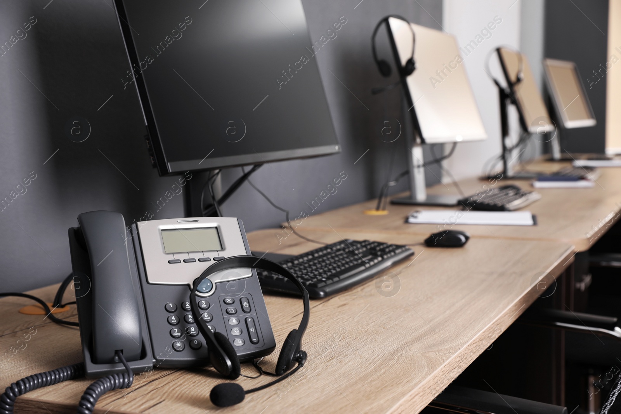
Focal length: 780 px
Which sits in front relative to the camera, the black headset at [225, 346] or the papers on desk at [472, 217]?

The black headset, it seems.

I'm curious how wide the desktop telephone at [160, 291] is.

It measures about 0.23m.

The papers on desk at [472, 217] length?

My estimate is 0.26m.

